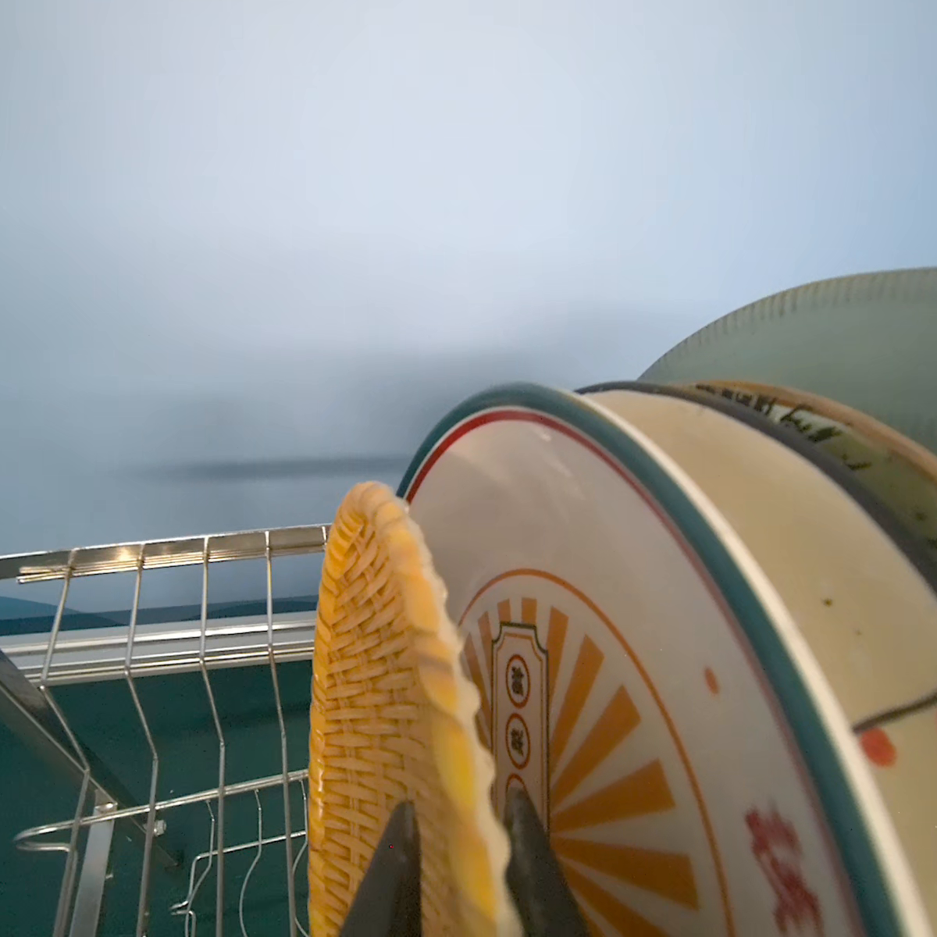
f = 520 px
> how far do I still have to push forward to be even with the orange woven plate at (375, 697)
No need to be exact.
about 0.04 m
> Determine how far the end effector tips are from the sunburst plate at (611, 689). No need to be exact.
about 0.04 m
